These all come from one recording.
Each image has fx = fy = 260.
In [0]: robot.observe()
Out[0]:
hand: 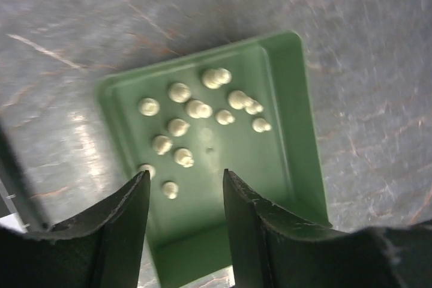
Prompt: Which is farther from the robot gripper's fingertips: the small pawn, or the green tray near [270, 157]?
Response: The green tray

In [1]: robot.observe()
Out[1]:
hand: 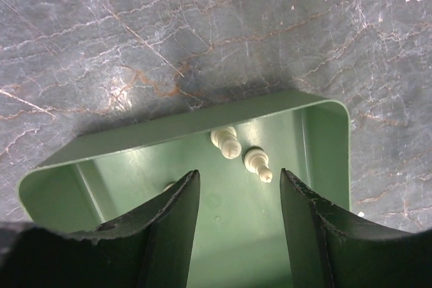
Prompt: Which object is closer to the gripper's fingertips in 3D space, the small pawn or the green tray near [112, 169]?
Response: The small pawn

